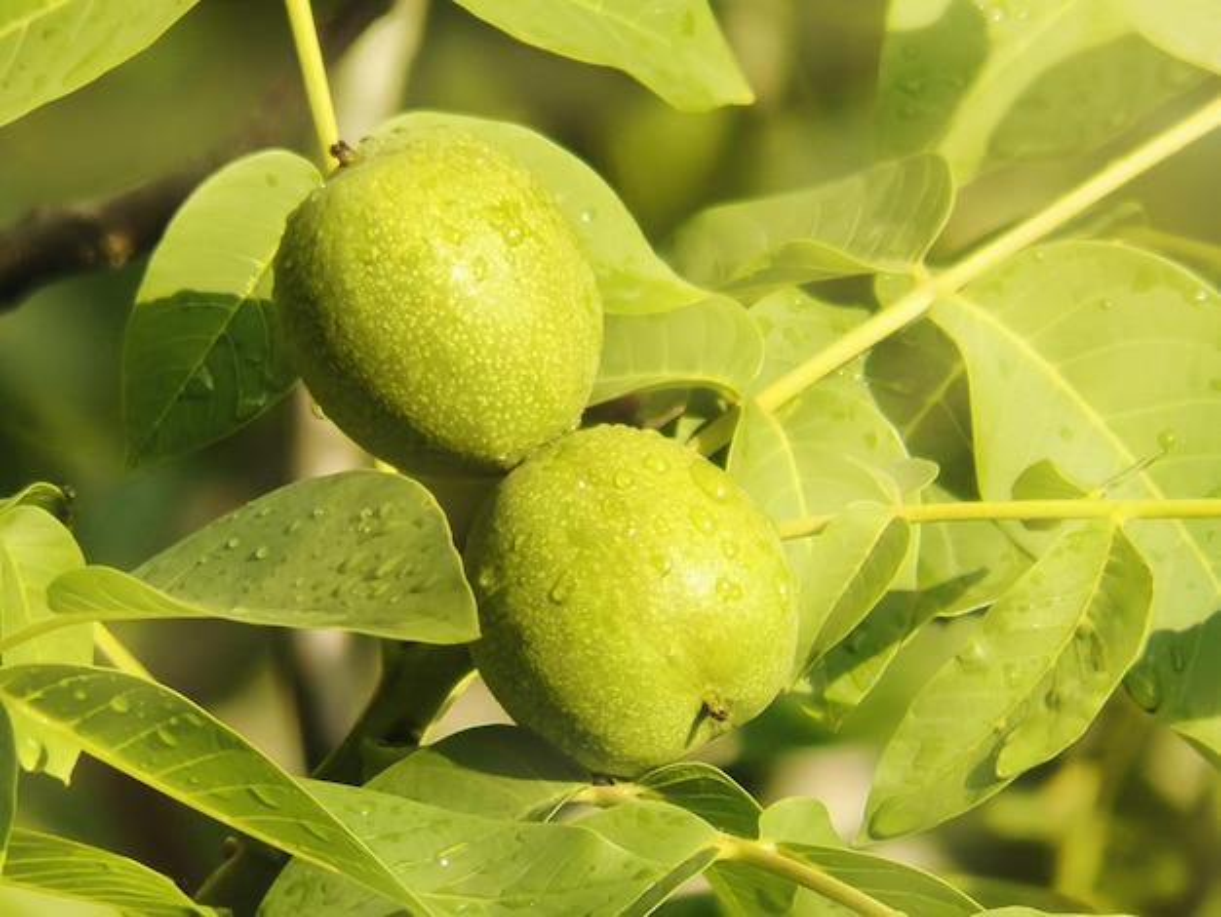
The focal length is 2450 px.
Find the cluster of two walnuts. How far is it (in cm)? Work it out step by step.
Position in the image: (504, 397)
Edge pixels: (352, 157), (714, 730)
Size in the image = √((714 − 352)² + (730 − 157)²) = 678 px
Physical size ≈ 9.3 cm
Distance from the camera = focal length × physical size ÷ size in the image = 2450 × 9.3 ÷ 678 = 33.6 cm
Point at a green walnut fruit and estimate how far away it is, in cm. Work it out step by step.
Position in the image: (439, 303)
Edge pixels: (357, 155), (525, 451)
Size in the image = √((525 − 357)² + (451 − 155)²) = 340 px
Physical size ≈ 4.6 cm
Distance from the camera = focal length × physical size ÷ size in the image = 2450 × 4.6 ÷ 340 = 33.1 cm
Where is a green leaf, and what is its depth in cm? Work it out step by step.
Position in the image: (303, 564)
Edge pixels: (53, 588), (459, 557)
Size in the image = √((459 − 53)² + (588 − 557)²) = 407 px
Physical size ≈ 5.0 cm
Distance from the camera = focal length × physical size ÷ size in the image = 2450 × 5.0 ÷ 407 = 30.1 cm
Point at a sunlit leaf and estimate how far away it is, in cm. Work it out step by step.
Position in the image: (1114, 426)
Edge pixels: (1048, 246), (1220, 754)
Size in the image = √((1220 − 1048)² + (754 − 246)²) = 536 px
Physical size ≈ 8.4 cm
Distance from the camera = focal length × physical size ÷ size in the image = 2450 × 8.4 ÷ 536 = 38.4 cm
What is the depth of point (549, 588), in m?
0.332
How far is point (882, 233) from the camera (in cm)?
39.0
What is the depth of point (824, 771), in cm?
50.3
